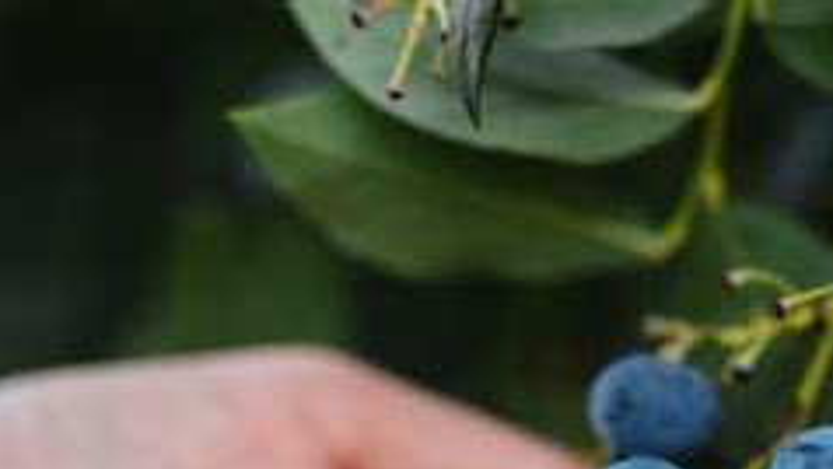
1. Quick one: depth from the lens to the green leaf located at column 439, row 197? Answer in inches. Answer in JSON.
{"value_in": 13.7}
